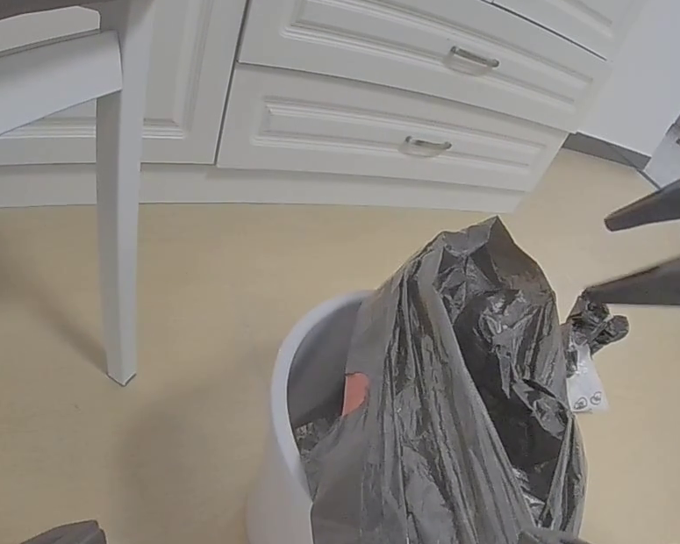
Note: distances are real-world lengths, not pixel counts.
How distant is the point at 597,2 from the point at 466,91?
1.144 ft

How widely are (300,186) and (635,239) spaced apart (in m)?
1.257

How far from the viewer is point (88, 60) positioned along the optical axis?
233 millimetres

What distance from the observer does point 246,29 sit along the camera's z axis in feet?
1.907

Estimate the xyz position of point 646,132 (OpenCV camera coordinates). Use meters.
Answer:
(1.573, -0.733, 2.066)

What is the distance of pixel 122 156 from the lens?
302mm

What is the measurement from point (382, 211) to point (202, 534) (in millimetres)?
725

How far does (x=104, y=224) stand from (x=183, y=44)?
1.159 feet

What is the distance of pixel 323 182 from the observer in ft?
2.826

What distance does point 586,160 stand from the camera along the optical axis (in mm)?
1924

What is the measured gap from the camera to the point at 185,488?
422 mm

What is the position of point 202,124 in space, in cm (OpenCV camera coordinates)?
(-20.9, -23.0, 66.7)

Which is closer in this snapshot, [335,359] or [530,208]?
[335,359]

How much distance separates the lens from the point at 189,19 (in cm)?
54.7

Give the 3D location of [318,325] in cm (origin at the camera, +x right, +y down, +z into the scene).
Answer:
(-1.5, 3.8, 32.7)

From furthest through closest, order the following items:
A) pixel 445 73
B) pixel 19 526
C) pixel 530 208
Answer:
pixel 530 208 → pixel 445 73 → pixel 19 526

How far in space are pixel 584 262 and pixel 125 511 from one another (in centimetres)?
117.7

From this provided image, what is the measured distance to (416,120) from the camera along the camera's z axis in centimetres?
82.0

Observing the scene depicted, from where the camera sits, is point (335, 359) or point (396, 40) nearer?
point (335, 359)

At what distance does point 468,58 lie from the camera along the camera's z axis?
0.739 metres

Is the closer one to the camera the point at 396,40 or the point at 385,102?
the point at 396,40

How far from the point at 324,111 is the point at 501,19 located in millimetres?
347

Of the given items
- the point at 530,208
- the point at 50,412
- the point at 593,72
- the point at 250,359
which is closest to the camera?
the point at 50,412
